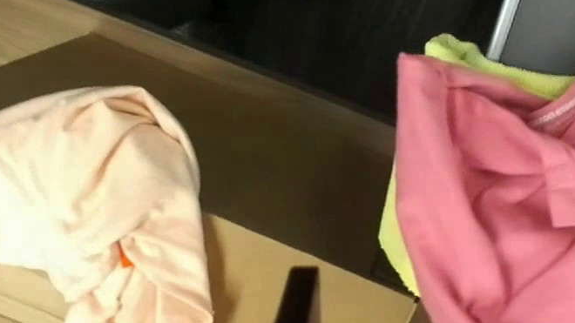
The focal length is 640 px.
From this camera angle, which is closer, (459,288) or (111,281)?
(459,288)

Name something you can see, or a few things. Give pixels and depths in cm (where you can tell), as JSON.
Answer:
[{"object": "peach garment", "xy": [84, 225], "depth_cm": 54.8}, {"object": "cardboard box", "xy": [253, 256], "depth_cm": 55.8}, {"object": "pink garment", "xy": [536, 209], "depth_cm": 32.1}, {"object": "yellow cloth", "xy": [457, 50]}]

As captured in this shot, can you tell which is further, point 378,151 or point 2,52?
point 2,52

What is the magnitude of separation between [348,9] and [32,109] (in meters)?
1.000

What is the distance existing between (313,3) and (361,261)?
1.032 meters

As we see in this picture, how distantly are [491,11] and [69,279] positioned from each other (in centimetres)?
110.0

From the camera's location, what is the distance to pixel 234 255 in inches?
22.21

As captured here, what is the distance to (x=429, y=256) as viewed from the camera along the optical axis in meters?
0.324

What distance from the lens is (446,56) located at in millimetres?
372

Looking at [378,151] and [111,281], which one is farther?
[378,151]

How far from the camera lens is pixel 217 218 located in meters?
0.553

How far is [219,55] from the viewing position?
807mm

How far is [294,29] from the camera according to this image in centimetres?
151.8

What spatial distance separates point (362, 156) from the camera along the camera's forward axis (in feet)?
2.452

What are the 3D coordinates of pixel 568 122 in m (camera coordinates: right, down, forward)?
(0.145, -0.021, 0.317)

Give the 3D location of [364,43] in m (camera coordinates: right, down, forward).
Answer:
(0.180, -0.271, 1.483)

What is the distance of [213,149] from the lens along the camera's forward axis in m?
0.654

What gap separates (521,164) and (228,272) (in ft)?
1.056
